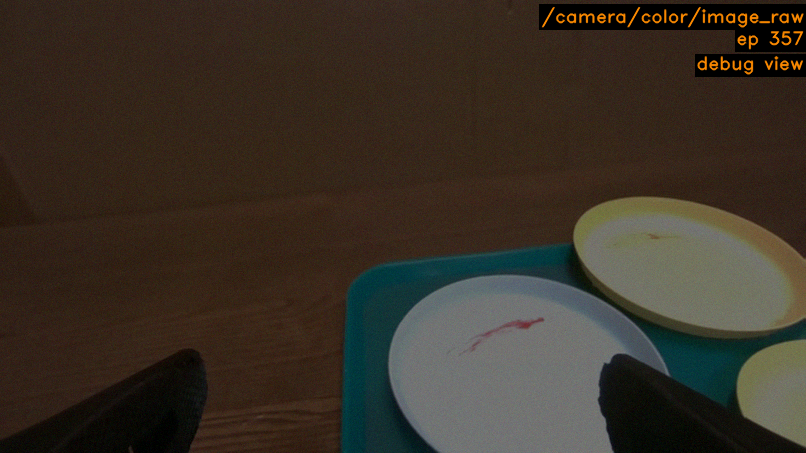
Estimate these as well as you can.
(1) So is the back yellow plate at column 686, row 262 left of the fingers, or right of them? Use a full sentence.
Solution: To line up with the back yellow plate at column 686, row 262, the gripper must shift right.
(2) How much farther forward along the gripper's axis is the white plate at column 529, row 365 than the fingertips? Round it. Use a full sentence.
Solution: Along the tool axis, the white plate at column 529, row 365 sits beyond the tool tip by 15 cm.
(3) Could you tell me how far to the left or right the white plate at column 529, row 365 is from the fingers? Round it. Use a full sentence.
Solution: Measured left/right from the fingertips, the white plate at column 529, row 365 sits 9 cm right.
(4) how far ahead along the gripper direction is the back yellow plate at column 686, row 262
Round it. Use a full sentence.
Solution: The remaining forward travel before the fingers are even with the back yellow plate at column 686, row 262 is 26 cm.
